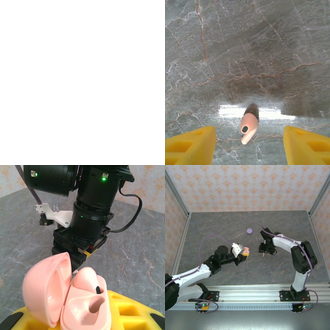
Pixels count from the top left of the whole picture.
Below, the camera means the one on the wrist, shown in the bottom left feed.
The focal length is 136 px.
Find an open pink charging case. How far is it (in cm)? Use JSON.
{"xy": [79, 302], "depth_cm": 6.3}
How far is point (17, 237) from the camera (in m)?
0.393
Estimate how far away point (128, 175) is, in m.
0.172
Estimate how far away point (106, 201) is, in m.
0.188
